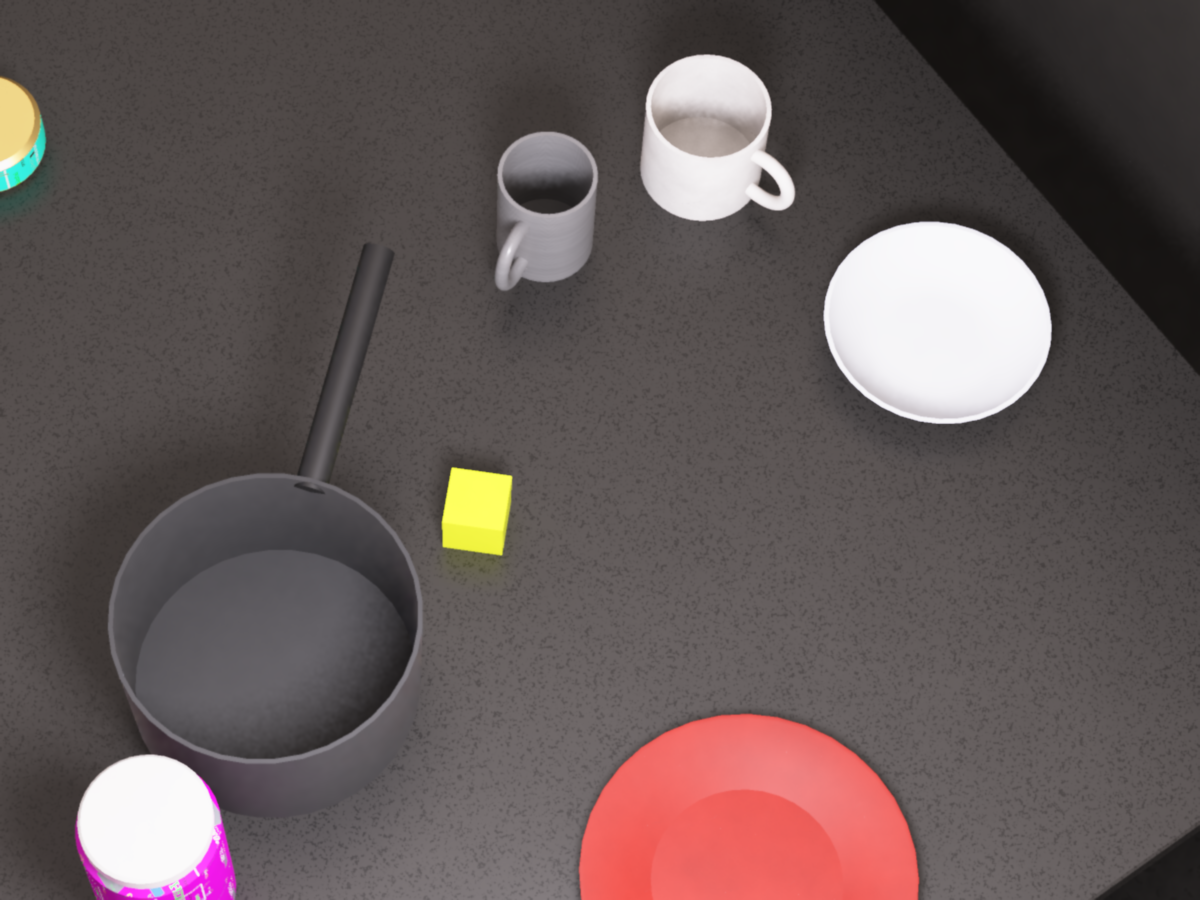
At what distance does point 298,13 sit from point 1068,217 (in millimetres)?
691

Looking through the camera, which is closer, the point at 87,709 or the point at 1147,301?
the point at 87,709

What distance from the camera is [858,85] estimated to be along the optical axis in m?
2.194

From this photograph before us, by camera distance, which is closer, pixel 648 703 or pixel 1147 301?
pixel 648 703

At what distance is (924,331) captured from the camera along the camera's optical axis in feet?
6.894

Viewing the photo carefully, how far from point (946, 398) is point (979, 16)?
0.475 metres

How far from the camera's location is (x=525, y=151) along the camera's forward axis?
6.786 ft

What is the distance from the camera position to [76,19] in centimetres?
219.1

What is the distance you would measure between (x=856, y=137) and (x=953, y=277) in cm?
13.8

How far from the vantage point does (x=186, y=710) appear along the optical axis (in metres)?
1.955

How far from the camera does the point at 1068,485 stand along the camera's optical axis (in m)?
2.058

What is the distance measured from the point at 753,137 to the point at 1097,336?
0.949ft

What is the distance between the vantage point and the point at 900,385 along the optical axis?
2.081m

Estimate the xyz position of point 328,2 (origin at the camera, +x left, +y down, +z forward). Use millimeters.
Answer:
(204, -337, 2207)

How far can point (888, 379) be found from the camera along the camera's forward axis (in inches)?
81.96

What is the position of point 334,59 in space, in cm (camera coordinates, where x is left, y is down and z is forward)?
(19.8, -29.1, 218.5)
